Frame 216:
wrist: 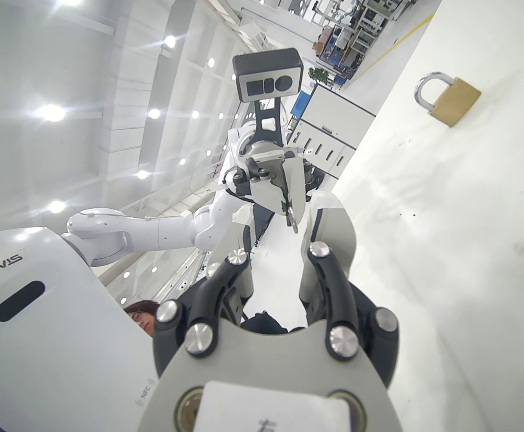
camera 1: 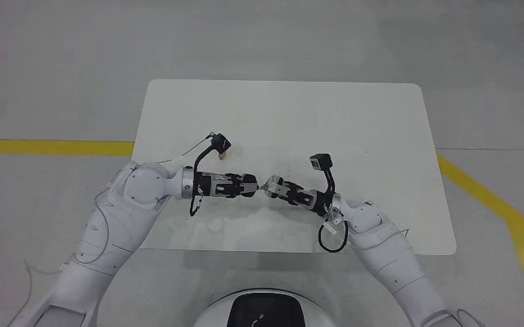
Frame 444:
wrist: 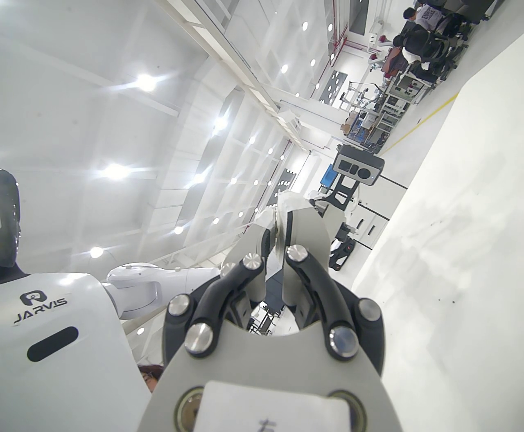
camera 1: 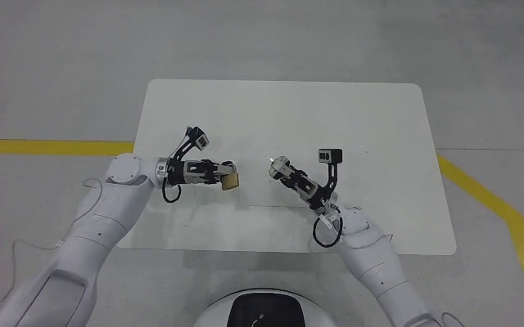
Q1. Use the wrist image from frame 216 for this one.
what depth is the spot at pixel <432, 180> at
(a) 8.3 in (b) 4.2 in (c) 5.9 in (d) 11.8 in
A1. a

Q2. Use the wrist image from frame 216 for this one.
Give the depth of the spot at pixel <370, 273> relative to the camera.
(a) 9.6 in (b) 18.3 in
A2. a

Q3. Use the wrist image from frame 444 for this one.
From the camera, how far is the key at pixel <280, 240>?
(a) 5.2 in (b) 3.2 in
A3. a

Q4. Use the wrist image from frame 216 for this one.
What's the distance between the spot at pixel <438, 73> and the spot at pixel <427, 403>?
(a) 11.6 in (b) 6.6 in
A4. a

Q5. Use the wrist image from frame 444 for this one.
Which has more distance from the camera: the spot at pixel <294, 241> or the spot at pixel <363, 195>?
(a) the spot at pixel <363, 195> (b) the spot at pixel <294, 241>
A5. a

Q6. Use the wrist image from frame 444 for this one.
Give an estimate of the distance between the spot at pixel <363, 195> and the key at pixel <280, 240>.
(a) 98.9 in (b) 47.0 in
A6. a

